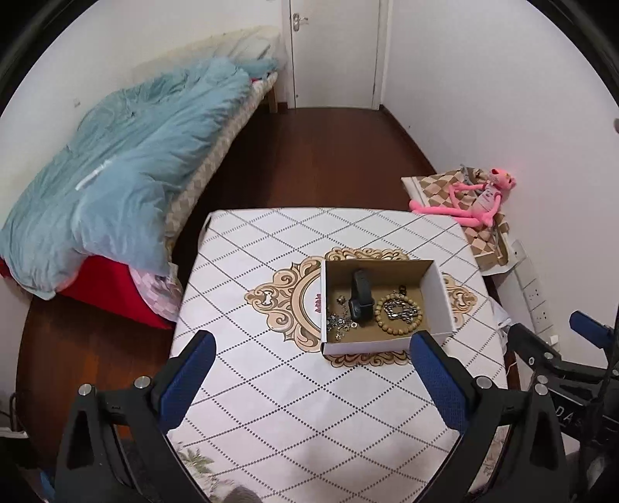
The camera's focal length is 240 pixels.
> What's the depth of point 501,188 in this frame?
about 654 millimetres
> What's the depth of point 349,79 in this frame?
about 1783 millimetres
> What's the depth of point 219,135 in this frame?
about 739 millimetres
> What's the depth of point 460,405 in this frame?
about 62 millimetres
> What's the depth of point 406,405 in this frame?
about 279 millimetres
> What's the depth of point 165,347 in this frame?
about 761 millimetres
